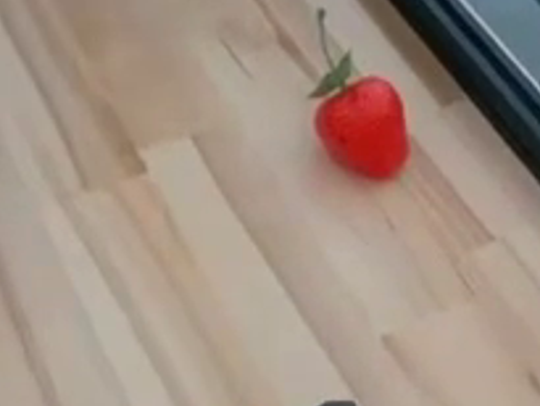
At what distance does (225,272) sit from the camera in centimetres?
34.4

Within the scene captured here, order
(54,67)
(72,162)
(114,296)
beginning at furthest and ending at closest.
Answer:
1. (54,67)
2. (72,162)
3. (114,296)

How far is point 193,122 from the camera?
39.5 centimetres

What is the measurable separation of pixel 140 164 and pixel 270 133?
2.27 inches

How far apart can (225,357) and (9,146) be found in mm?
133

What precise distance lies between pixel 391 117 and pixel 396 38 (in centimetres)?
9.0

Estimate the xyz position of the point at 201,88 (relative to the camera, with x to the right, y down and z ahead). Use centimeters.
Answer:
(-2.9, -5.1, 40.9)

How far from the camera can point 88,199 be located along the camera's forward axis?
364 mm

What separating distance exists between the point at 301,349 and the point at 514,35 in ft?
5.35

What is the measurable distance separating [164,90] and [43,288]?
0.11 m

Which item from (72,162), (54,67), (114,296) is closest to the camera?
(114,296)

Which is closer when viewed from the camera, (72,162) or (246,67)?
(72,162)

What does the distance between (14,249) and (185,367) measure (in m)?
0.08

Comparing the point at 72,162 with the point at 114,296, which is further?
the point at 72,162

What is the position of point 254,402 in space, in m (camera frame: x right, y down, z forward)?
(-0.005, 0.072, 0.309)

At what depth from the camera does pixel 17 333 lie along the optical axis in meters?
0.32

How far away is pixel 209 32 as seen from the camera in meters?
0.43

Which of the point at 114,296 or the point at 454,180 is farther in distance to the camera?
the point at 454,180

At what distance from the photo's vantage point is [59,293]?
335 millimetres

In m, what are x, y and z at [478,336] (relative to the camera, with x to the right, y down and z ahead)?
(0.082, 0.053, 0.329)

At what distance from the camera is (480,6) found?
1868 millimetres

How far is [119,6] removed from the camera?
442 mm

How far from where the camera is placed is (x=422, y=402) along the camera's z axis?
0.31 m
